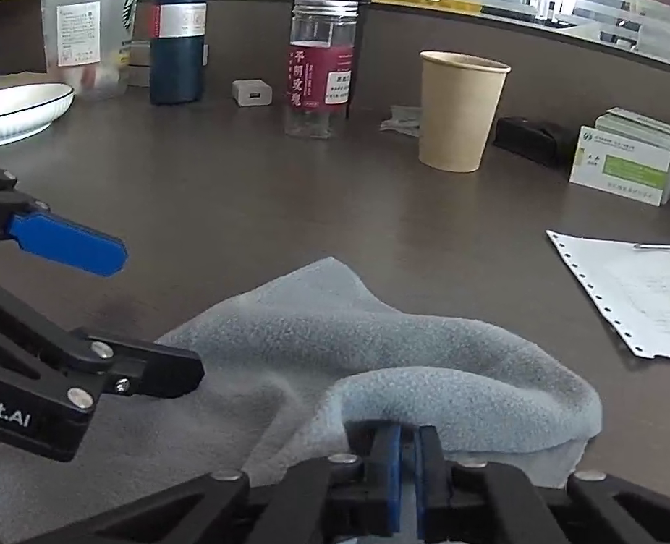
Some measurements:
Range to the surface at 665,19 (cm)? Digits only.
43.8
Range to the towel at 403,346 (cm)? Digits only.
19.8
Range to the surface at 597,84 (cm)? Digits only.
48.9
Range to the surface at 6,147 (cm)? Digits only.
45.9
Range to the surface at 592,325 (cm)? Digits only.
24.4
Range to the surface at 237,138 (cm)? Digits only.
48.3
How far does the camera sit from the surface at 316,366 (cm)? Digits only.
19.8
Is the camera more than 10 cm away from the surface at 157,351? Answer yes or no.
yes
